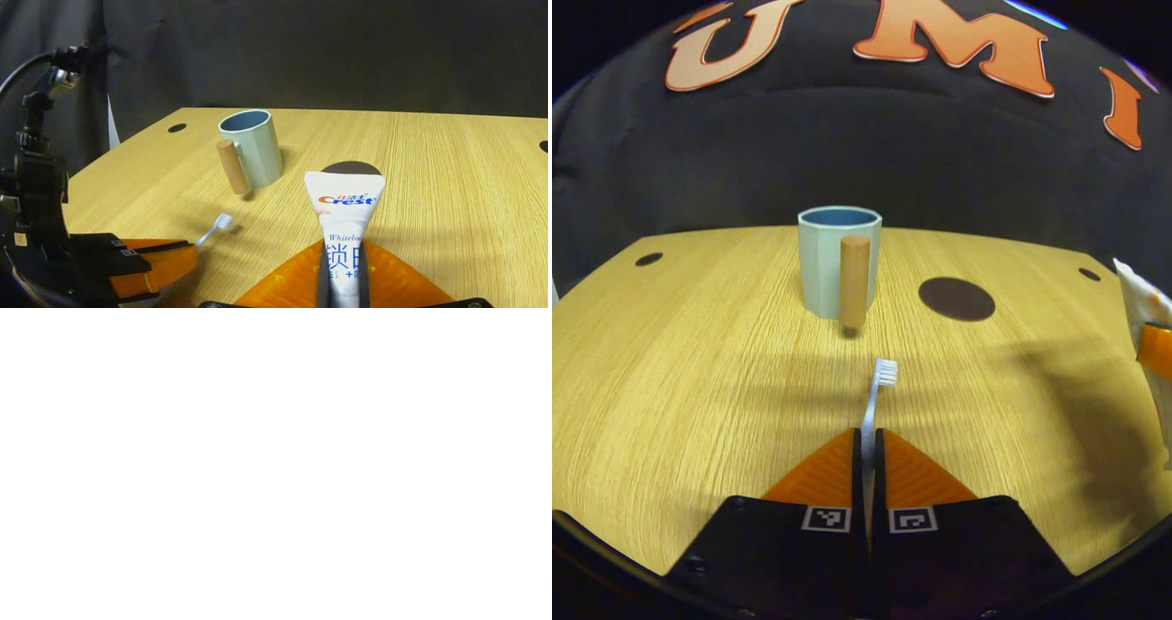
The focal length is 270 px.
the cup at x=253, y=147–the coaster at x=350, y=167 distance (metres) = 0.147
additional distance the surface at x=432, y=98 beyond the coaster at x=350, y=167 (metres) = 0.062
closer to viewer the white toothpaste tube at x=345, y=221 vs the surface at x=534, y=50 = white toothpaste tube at x=345, y=221
how much farther the surface at x=267, y=78 is than the cup at x=253, y=147 (metres) = 0.254
larger camera distance the surface at x=218, y=54 or the surface at x=362, y=306 = surface at x=218, y=54
camera range to the surface at x=338, y=280 (metres) = 0.107
